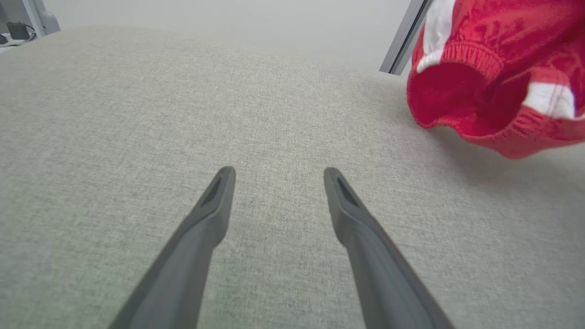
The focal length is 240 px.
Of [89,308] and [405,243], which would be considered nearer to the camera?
[89,308]

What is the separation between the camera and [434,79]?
0.727 ft

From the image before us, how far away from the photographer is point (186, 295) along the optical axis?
6.2 cm

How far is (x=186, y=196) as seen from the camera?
14.1 centimetres

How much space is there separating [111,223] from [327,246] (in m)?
0.120

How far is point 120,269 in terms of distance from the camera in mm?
111

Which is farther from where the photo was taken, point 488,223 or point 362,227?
point 488,223

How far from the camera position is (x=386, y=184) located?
17.8cm

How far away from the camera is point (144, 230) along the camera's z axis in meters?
0.124

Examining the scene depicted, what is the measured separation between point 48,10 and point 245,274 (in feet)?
3.193

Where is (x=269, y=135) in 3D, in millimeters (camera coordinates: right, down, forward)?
(-19, -25, 192)

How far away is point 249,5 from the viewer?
0.567 metres

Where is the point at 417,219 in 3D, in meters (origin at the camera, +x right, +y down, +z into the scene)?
(0.086, 0.037, 0.162)

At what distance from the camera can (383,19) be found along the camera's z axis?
0.577 meters

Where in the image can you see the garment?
(498, 79)

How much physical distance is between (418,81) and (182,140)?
220 mm

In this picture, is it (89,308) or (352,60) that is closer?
(89,308)

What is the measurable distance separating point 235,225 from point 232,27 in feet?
2.077
